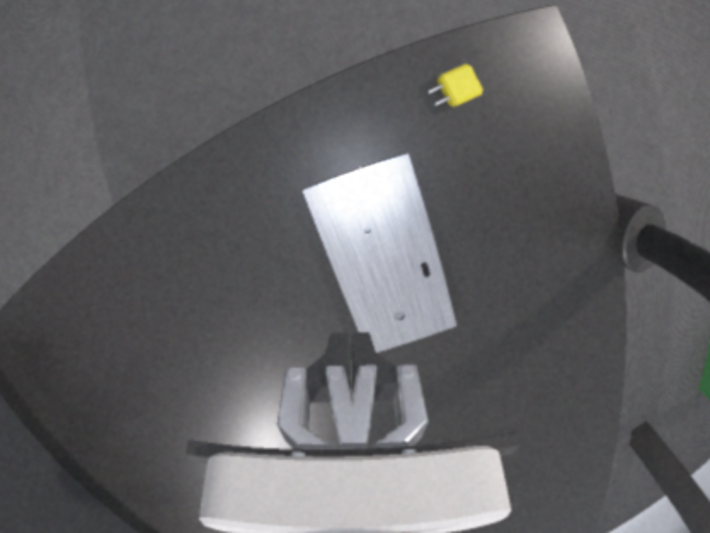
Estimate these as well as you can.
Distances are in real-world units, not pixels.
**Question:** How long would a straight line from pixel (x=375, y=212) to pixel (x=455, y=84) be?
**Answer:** 5.5 in

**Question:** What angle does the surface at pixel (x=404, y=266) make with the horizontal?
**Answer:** 0 deg

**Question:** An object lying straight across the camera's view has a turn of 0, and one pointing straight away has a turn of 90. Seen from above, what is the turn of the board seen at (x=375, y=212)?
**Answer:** 71 deg

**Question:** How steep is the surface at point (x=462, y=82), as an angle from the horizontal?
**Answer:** 0 deg

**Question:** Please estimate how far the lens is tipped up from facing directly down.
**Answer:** 21 deg

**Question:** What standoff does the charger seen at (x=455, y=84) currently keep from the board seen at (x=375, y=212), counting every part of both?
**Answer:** 2.1 in

